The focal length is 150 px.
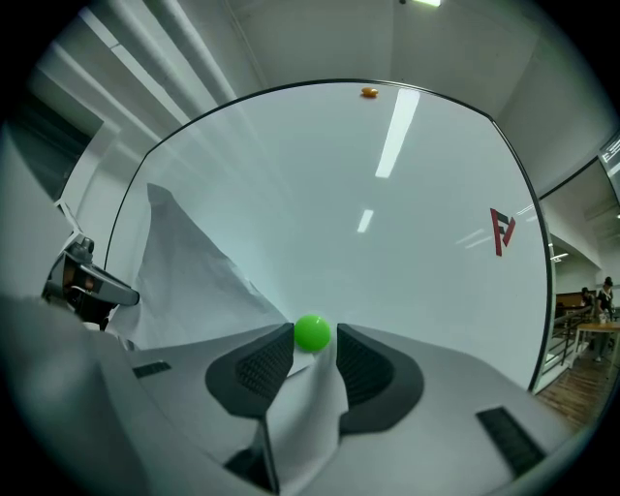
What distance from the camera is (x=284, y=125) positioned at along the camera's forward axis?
182 millimetres

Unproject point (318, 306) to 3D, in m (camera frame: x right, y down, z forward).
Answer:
(0.005, 0.048, 0.116)

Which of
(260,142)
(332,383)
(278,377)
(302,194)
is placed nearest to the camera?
(278,377)

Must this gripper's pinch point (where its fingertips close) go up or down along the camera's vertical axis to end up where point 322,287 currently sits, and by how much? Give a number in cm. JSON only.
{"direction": "up", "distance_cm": 2.1}

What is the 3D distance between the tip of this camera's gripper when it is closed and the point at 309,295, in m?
0.02

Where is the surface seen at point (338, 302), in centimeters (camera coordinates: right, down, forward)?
(2.2, 4.4, 11.5)

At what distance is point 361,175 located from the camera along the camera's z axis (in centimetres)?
13.7

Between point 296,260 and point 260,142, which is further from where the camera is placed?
point 260,142

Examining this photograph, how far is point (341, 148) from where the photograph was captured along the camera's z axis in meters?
0.15

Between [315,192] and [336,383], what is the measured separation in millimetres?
178

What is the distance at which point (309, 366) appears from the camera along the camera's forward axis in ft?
0.34

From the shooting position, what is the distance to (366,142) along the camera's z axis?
0.15m

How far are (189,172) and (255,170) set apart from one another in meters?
0.16

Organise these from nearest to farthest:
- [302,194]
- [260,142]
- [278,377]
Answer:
[278,377], [302,194], [260,142]

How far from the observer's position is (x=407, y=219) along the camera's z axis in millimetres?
119

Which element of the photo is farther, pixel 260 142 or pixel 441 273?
pixel 260 142

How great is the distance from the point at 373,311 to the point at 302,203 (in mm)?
117

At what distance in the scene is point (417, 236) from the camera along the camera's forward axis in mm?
114

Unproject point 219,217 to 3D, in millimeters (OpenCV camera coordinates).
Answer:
(-112, -38, 158)

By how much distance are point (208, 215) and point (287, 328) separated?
0.17 meters

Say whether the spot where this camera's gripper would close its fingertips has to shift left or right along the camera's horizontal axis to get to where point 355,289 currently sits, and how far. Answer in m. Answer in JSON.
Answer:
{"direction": "right", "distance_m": 0.042}

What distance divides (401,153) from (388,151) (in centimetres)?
1.5

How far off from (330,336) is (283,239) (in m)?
0.10

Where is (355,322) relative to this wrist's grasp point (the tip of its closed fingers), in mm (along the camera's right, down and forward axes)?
(42, 6, 2)

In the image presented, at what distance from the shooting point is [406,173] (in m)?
0.13

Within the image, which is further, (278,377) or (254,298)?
(254,298)

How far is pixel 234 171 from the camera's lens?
174 millimetres
